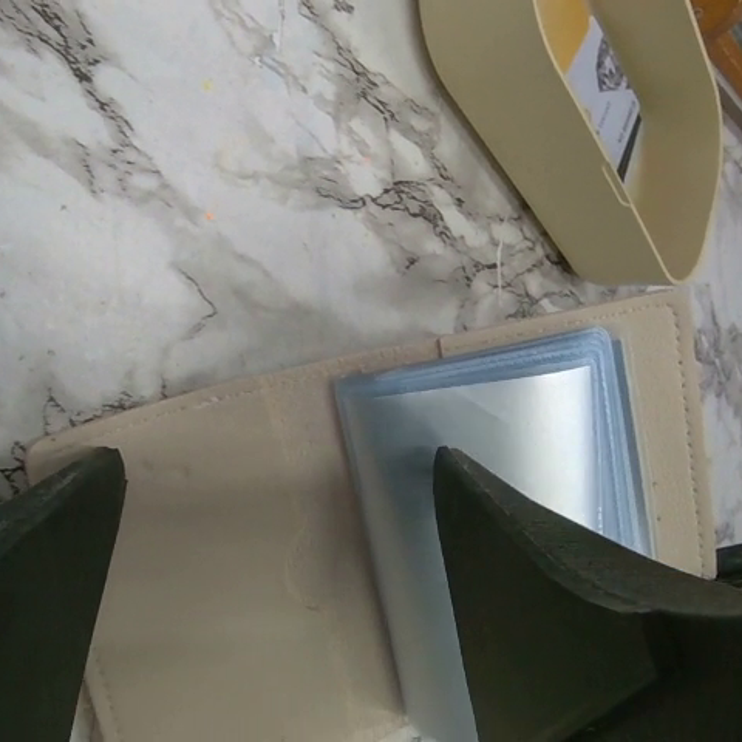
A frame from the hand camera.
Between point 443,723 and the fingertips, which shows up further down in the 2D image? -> In the 2D image, point 443,723 appears further down.
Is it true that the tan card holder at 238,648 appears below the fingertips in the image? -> Yes.
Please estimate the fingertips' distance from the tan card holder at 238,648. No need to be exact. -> Looks like 5 cm.
